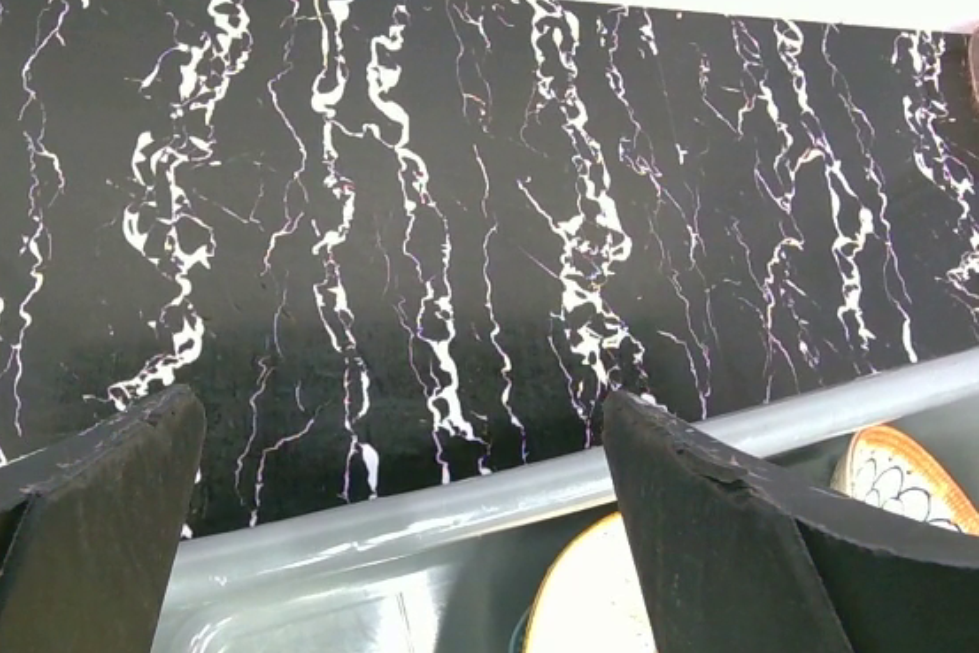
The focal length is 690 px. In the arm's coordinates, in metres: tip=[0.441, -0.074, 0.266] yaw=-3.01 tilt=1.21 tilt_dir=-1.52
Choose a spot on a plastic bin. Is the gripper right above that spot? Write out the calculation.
Plastic bin: at (360, 622)
Going straight down, the gripper lands at: (312, 499)
Gap right in the image: about 0.028 m
Gap up in the image: about -0.062 m
Image right, in the arm's axes = (cos(yaw), sin(yaw)) = (cos(-3.01), sin(-3.01)) = (-0.991, -0.131)
Image up, in the arm's axes = (-sin(yaw), cos(yaw)) = (0.131, -0.991)
Move = gap right * image right + gap up * image up = 0.028 * (-0.991, -0.131) + (-0.062) * (0.131, -0.991) = (-0.036, 0.058) m
New position = tip + move = (0.441, -0.074) + (-0.036, 0.058) = (0.405, -0.016) m
Length of the move = sqrt((-0.036)^2 + 0.058^2) = 0.068 m
Lined up (within 0.02 m)? 0.068 >= 0.02, so no
